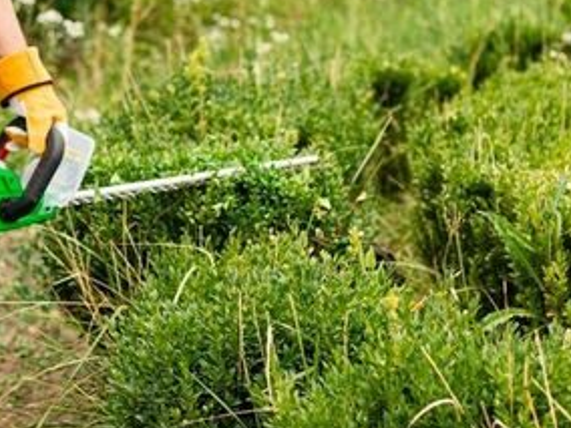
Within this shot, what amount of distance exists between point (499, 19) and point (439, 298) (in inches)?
114

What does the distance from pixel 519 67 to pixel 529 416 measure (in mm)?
3147

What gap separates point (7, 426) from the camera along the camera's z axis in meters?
4.43

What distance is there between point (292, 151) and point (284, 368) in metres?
0.97

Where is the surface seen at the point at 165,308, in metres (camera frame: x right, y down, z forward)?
(-0.23, 0.18, 3.54)

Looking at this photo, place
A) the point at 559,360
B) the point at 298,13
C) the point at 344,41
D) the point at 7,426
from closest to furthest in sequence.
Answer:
the point at 559,360 < the point at 7,426 < the point at 344,41 < the point at 298,13

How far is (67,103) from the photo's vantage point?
255 inches

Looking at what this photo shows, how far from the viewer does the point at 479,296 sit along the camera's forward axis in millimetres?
3986

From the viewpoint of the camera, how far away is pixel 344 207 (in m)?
4.18

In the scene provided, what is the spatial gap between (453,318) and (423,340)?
0.98 feet

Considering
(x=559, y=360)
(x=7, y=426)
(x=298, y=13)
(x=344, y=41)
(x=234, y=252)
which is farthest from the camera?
(x=298, y=13)

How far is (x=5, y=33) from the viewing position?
3.98m

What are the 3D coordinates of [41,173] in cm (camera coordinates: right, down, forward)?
(-48, -8, 363)

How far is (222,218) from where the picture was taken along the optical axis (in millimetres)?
4057

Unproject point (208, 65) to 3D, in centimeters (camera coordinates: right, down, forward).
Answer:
(-23, -44, 557)

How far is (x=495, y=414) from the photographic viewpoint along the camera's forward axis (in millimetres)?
2963

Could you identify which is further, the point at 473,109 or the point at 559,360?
the point at 473,109

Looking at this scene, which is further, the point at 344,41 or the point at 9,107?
the point at 344,41

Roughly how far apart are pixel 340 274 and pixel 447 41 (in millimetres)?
2890

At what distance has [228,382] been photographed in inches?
133

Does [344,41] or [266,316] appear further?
[344,41]

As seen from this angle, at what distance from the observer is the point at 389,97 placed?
5.39 meters

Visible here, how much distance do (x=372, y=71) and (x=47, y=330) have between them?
1.28m
